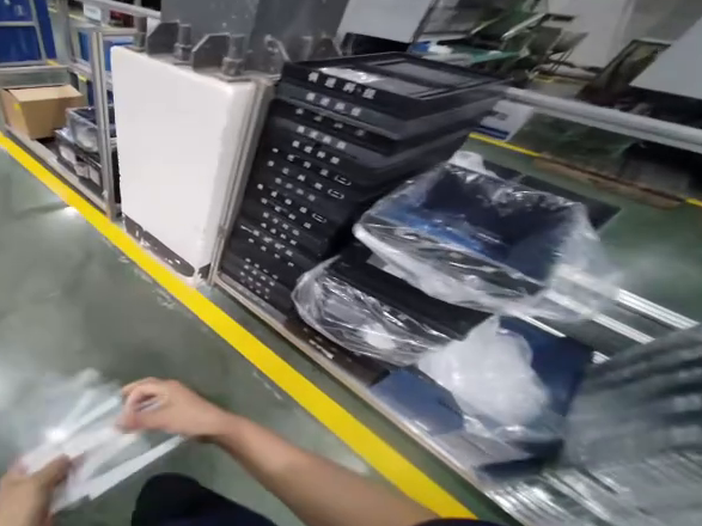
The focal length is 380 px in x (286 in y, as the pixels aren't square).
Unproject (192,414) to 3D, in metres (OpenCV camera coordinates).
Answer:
(-0.169, 0.220, 0.406)

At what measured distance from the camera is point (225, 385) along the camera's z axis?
1.379 meters

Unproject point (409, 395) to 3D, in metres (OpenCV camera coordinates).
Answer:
(0.140, 0.518, 1.364)

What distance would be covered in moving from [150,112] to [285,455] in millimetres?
1174

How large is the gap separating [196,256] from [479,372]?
3.521 ft

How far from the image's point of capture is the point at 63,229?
1.550m

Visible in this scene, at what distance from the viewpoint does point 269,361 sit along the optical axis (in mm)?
1538

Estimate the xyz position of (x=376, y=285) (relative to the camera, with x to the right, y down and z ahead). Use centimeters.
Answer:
(4.9, 7.4, 110.8)

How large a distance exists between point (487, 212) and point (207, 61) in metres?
1.006

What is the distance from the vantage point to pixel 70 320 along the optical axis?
1.255m

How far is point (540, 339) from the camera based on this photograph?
1661 mm

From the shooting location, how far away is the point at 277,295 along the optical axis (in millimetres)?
1451

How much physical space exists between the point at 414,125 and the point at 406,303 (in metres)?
0.567

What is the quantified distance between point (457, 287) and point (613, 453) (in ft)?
2.071

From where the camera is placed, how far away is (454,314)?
1.083 m

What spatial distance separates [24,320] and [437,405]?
1436 mm

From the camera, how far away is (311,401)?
58.93 inches

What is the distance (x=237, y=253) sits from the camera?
1393mm
